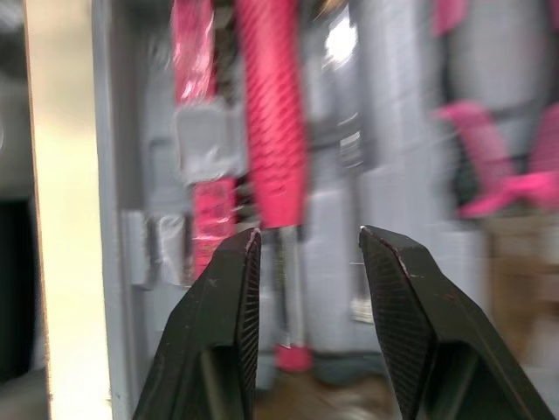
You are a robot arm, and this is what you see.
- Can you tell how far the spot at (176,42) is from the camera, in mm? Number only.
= 136
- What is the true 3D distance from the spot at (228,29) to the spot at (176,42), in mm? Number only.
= 22
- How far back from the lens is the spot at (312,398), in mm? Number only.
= 127
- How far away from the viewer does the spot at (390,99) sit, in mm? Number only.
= 127
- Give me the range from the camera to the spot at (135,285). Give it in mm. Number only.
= 139
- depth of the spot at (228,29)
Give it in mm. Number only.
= 142
